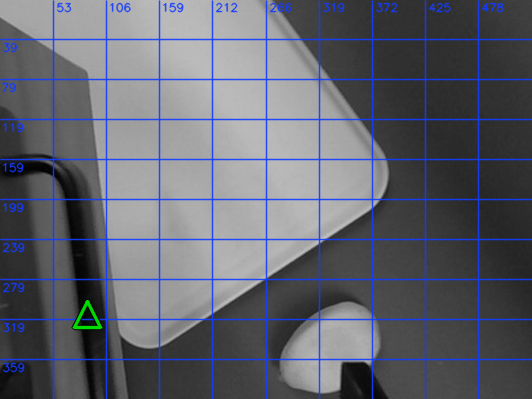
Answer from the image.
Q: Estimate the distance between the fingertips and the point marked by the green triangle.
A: 40 mm
